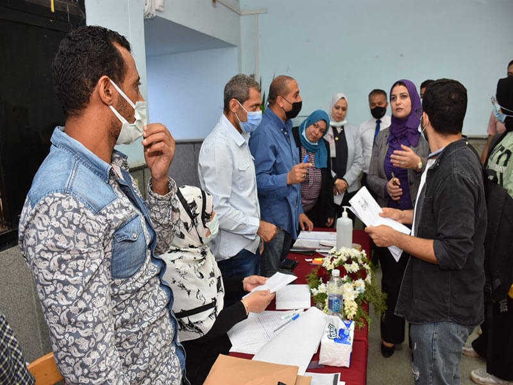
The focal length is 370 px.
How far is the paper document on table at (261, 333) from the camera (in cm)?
150.7
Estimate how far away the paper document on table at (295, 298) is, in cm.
168.9
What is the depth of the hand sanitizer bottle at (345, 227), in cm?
210.0
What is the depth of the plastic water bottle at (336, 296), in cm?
150.7
